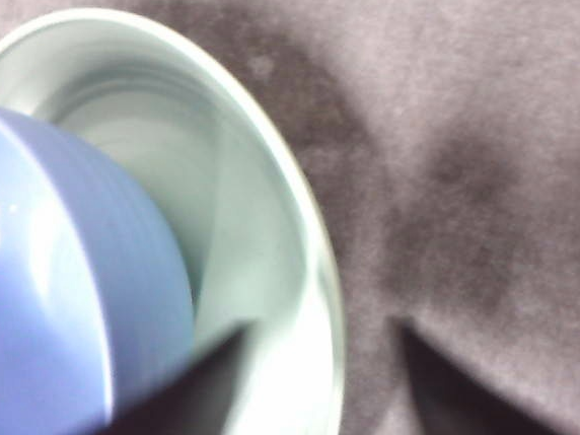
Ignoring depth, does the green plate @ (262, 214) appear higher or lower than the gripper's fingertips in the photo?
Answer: higher
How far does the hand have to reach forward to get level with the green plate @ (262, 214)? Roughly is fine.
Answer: 4 centimeters
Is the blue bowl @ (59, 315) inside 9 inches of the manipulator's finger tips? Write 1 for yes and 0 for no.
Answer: 1
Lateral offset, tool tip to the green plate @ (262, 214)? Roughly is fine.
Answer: 2 centimeters left
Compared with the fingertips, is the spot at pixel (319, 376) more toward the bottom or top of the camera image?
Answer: bottom
